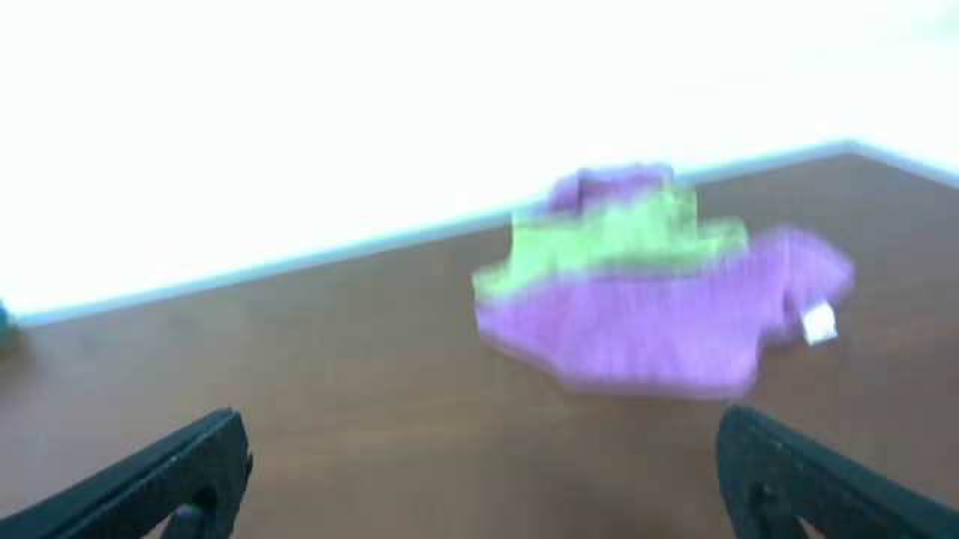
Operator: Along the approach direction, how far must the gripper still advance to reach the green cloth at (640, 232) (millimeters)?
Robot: 351 millimeters
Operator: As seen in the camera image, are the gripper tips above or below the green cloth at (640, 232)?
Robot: below
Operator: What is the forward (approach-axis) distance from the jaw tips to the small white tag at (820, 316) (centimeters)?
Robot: 25 centimeters
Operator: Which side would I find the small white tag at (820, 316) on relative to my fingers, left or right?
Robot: right
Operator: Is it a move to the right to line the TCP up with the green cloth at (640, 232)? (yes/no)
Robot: yes
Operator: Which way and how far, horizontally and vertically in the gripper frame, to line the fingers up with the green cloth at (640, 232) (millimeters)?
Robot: right: 150 millimeters, down: 86 millimeters
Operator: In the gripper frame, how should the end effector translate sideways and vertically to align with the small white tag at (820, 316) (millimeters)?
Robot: right: 263 millimeters, down: 117 millimeters
